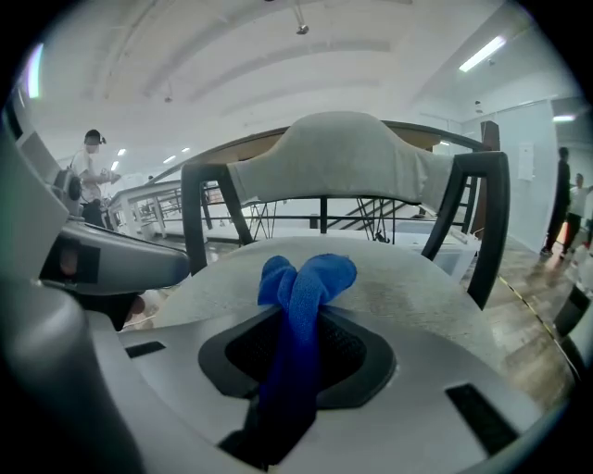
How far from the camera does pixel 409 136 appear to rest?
1.059 ft

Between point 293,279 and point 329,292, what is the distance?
0.031m

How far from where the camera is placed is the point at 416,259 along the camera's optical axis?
20.3 centimetres

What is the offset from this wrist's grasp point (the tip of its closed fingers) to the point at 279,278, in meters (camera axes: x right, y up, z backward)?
(-0.009, 0.016, -0.012)

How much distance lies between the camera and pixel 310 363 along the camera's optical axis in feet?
0.251

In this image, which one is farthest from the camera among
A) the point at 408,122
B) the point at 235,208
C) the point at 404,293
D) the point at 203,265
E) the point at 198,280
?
the point at 408,122

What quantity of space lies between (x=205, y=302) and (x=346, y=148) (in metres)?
0.458

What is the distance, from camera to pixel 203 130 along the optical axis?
3349 millimetres

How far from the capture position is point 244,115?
151.43 inches

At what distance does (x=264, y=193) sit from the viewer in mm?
366

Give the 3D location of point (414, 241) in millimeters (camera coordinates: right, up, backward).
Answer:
(918, -44, -917)

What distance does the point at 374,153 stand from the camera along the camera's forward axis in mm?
313

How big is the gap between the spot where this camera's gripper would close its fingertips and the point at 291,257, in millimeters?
138

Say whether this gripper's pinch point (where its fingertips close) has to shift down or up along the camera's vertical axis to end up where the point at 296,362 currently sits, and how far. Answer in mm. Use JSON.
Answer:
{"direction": "down", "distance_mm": 35}

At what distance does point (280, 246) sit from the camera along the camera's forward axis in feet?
0.966

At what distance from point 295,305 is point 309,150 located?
40.4cm

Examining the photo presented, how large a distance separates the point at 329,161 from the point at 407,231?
1125 millimetres

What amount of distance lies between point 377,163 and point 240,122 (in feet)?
20.034

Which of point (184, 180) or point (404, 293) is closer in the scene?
point (404, 293)

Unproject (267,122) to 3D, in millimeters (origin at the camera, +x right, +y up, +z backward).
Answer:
(-1173, 4365, -4495)

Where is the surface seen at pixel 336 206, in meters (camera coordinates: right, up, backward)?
(0.694, 0.512, -2.420)

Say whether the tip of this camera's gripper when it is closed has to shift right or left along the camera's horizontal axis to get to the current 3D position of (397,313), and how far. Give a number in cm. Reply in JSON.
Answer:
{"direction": "right", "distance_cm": 10.6}

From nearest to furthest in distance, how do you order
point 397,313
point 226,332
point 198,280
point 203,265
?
point 226,332
point 397,313
point 198,280
point 203,265

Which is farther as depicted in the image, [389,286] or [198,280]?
[198,280]

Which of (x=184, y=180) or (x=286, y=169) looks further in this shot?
(x=286, y=169)

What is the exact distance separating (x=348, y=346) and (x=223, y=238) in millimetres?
1568

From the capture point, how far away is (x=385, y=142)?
0.943ft
